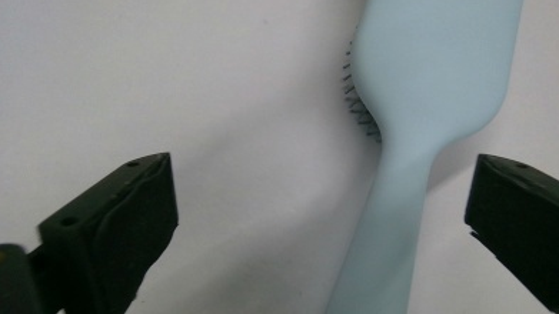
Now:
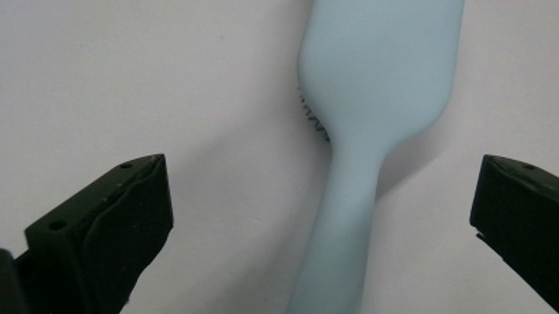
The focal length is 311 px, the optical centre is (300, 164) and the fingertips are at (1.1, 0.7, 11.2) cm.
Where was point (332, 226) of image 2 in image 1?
[379, 220]
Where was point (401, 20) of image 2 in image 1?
[461, 17]
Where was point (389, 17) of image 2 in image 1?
[449, 14]
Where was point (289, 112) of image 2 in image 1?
[331, 103]
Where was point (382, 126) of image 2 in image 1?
[438, 123]
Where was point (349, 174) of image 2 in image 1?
[401, 169]
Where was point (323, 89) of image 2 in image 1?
[379, 81]
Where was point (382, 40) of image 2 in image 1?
[441, 36]
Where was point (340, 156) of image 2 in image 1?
[393, 150]
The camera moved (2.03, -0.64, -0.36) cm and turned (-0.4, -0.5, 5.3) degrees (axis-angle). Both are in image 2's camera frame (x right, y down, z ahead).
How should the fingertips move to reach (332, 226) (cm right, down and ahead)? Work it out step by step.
Match in image 1: (379, 220)
Lens distortion: small
With the camera's turn undone = (379, 220) rotated by (0.4, 0.5, -5.3) degrees = (387, 210)
Disparity in x = 387 - 332 = 55 px
Pixels from centre = 387 - 300 = 87 px
Depth = (focal length × move right - pixels from centre × move ahead) / disparity = (311 × 2.03 - 87 × (-0.36)) / 55 = (631.33 - (-31.32)) / 55 = 662.65 / 55 = 12.0 cm
Right of the camera = (x - centre x) × depth / focal length = (332 - 300) × 12.0 / 311 = 1.2 cm
Down from the camera = (y - centre y) × depth / focal length = (226 - 164) × 12.0 / 311 = 2.4 cm
From the fingertips = (right, down, depth) - fingertips = (1.2, 2.4, 12.0) - (1.1, 0.7, 11.2) = (0.1, 1.7, 0.8) cm
Between the fingers? no
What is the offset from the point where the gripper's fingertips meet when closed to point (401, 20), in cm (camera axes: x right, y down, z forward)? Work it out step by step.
Match in image 1: (461, 17)
Lens distortion: small
With the camera's turn undone = (461, 17) rotated by (0.4, 0.5, -5.3) degrees = (451, -1)
Disparity in x = 451 - 401 = 50 px
Pixels from centre = 451 - 300 = 151 px
Depth = (focal length × move right - pixels from centre × move ahead) / disparity = (311 × 2.03 - 151 × (-0.36)) / 50 = (631.33 - (-54.36)) / 50 = 685.69 / 50 = 13.7 cm
Right of the camera = (x - centre x) × depth / focal length = (401 - 300) × 13.7 / 311 = 4.4 cm
Down from the camera = (y - centre y) × depth / focal length = (20 - 164) × 13.7 / 311 = -6.3 cm
From the fingertips = (right, down, depth) - fingertips = (4.4, -6.3, 13.7) - (1.1, 0.7, 11.2) = (3.3, -7.0, 2.5) cm
Between the fingers? no
